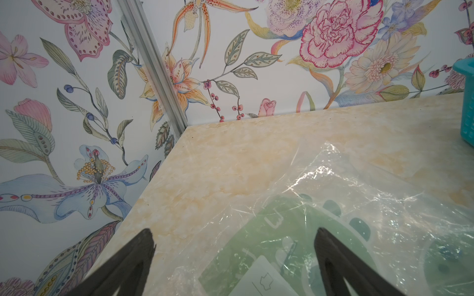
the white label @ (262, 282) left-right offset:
Right: 0.029 m.
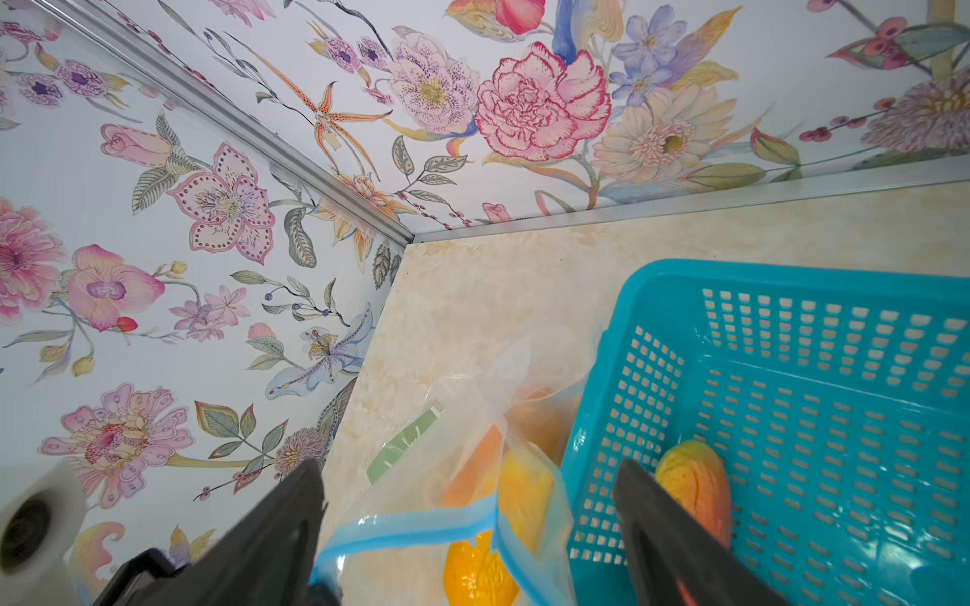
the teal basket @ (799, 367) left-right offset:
Right: 0.242 m.
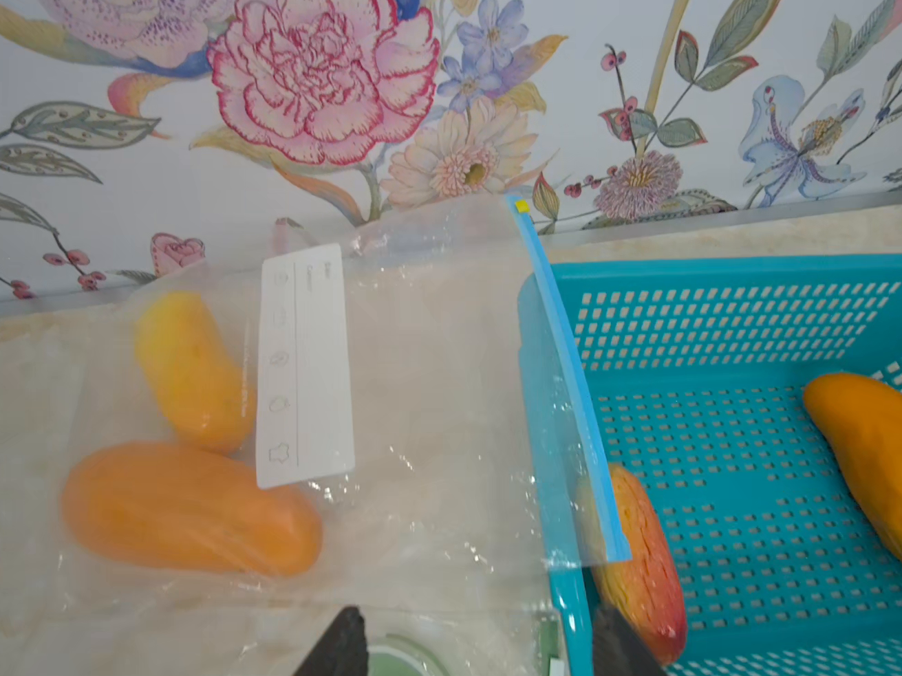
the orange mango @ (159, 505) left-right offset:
Left: 0.179 m.
